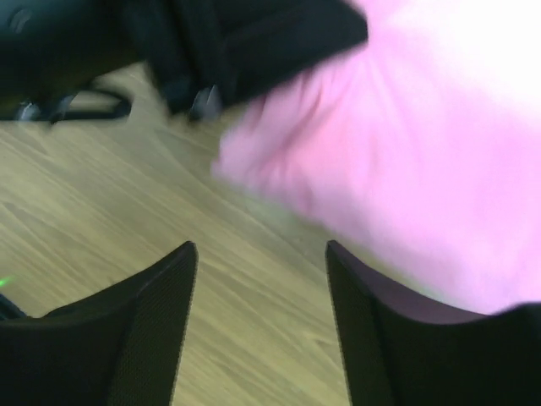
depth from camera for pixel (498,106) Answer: 143 millimeters
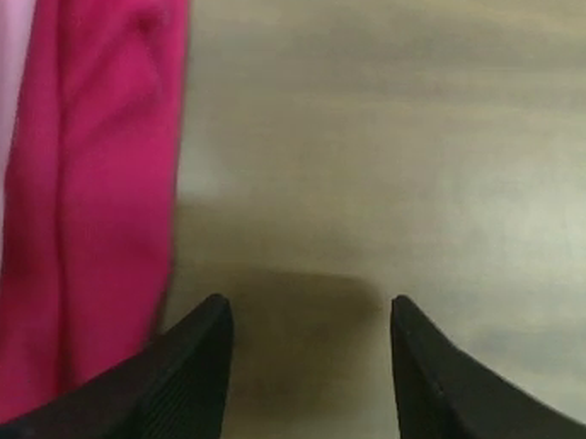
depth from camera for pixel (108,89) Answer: 139 millimeters
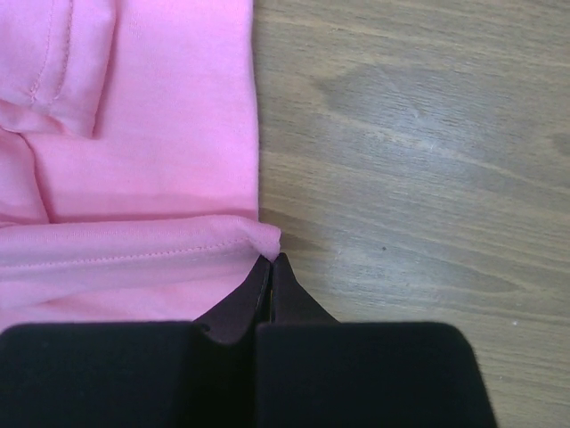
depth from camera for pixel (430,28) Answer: 142 millimeters
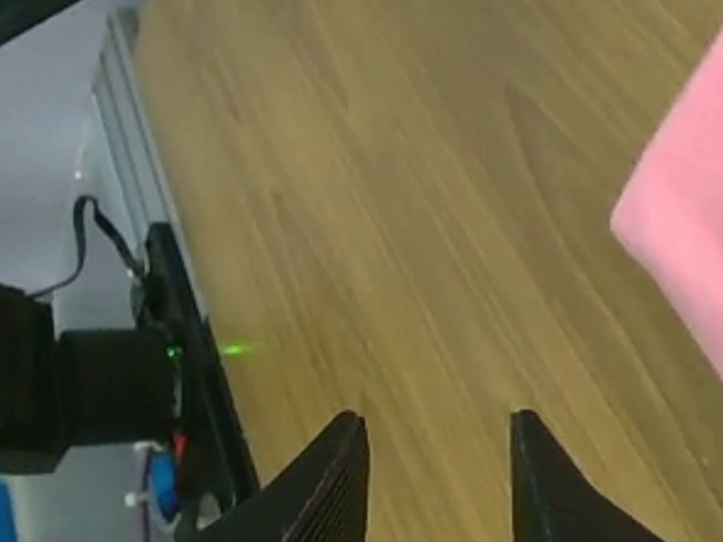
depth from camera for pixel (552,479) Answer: 110 millimeters
